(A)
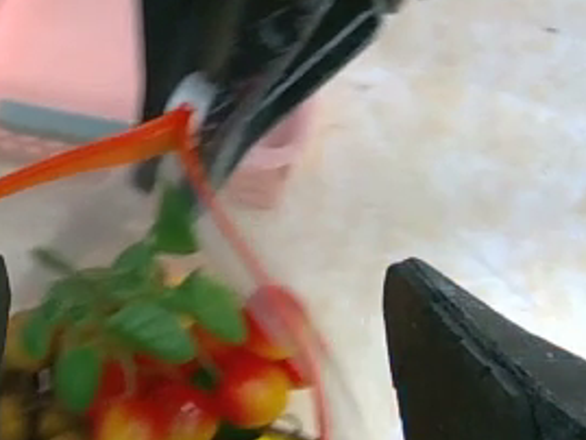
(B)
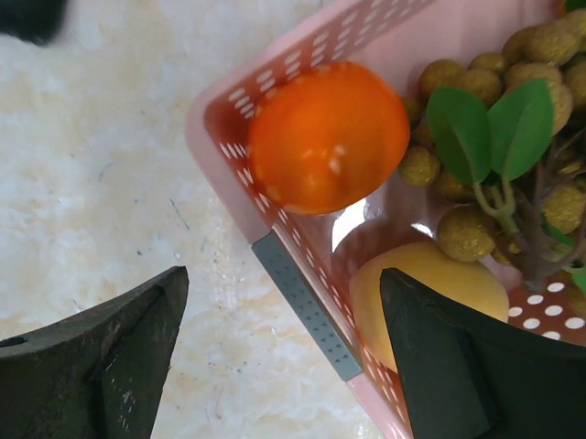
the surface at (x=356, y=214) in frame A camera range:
46 cm
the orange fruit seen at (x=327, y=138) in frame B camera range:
15 cm
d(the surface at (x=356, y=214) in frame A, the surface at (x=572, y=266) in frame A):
11 cm
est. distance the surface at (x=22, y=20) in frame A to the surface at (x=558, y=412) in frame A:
47 cm
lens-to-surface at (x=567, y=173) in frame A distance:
48 cm
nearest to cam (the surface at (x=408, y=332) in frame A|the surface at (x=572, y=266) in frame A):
The surface at (x=408, y=332) in frame A
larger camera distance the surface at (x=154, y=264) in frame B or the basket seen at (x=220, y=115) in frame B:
The surface at (x=154, y=264) in frame B
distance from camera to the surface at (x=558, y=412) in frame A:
9 cm
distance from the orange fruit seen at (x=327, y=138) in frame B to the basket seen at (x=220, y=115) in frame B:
5 cm
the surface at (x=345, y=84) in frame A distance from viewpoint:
49 cm
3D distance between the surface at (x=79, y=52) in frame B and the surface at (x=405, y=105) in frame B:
20 cm
